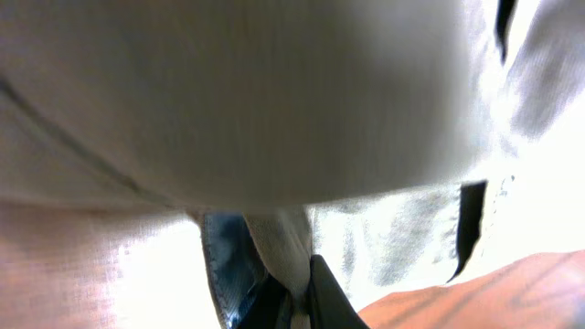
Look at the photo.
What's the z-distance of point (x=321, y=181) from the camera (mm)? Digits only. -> 115
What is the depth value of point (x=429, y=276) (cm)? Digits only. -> 16.5
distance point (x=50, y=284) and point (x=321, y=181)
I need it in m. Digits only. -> 0.091
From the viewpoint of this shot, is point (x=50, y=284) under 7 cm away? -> no
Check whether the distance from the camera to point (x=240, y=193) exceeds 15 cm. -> no
